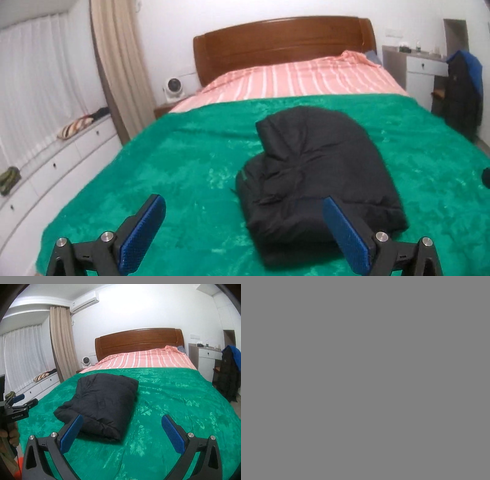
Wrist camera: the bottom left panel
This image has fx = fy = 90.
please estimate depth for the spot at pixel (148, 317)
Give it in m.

1.39 metres

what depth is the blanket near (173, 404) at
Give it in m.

0.38 metres

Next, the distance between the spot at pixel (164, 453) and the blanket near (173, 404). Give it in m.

0.24 metres

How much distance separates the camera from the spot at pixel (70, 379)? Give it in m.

1.11 metres

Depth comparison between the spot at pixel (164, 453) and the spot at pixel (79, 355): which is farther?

the spot at pixel (79, 355)

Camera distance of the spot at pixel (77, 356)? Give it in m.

2.22 metres

